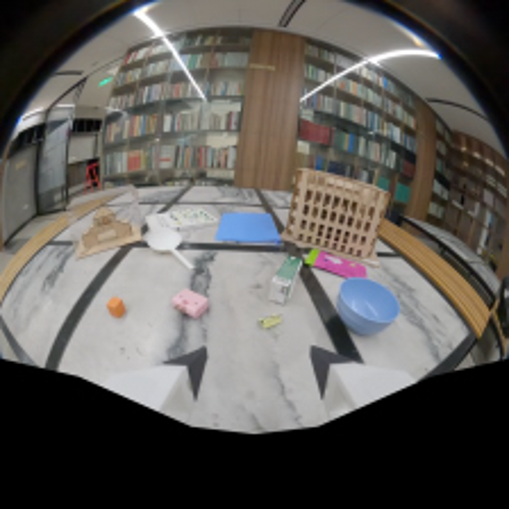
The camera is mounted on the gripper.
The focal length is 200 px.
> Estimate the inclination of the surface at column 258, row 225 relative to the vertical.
87 deg
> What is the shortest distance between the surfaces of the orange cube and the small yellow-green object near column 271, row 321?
27.4 cm
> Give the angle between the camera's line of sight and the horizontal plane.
28 deg
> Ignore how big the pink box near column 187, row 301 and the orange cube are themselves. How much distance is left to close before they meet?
10.8 cm
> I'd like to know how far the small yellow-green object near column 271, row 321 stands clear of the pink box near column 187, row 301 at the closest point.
10.6 cm
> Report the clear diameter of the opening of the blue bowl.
14.0 cm
